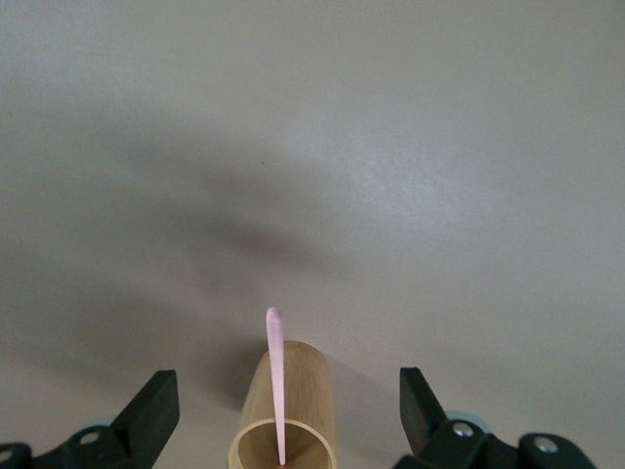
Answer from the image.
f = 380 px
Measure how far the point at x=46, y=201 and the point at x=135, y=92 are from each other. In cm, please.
approx 14.1 cm
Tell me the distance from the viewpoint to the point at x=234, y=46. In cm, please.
Estimated at 34.0 cm.
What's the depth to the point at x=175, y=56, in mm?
343 mm from the camera.
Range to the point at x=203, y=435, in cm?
It's about 40.7 cm away.
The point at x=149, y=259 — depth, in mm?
375 mm or so.
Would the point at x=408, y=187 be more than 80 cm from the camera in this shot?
Nope
